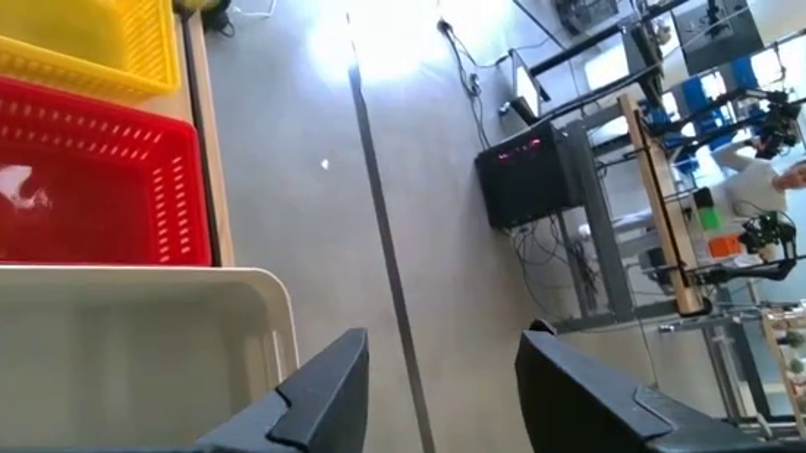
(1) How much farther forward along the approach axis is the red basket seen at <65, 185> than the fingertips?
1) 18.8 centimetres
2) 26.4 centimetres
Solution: 2
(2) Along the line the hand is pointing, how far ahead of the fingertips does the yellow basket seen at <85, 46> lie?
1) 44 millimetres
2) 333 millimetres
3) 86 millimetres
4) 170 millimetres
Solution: 2
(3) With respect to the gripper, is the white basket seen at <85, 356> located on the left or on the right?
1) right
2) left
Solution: 2
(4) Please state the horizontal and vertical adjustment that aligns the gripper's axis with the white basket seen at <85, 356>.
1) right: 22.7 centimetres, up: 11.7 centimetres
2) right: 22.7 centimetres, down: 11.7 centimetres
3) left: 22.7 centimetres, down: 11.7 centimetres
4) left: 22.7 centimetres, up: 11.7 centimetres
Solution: 3
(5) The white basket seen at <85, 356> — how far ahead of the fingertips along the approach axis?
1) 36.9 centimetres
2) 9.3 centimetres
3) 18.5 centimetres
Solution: 3
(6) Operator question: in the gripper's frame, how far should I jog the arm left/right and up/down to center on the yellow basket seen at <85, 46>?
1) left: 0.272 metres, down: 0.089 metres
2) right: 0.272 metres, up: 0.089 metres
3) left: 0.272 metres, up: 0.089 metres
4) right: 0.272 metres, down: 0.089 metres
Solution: 3
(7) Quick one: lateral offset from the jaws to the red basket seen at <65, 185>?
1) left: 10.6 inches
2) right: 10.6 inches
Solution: 1
